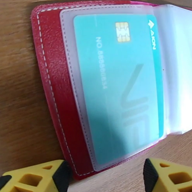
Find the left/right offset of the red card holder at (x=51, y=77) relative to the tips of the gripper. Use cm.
Left by 2.9 centimetres.
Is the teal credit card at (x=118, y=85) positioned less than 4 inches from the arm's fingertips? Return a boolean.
True
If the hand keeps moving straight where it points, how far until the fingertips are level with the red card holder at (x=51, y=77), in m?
About 0.008 metres.
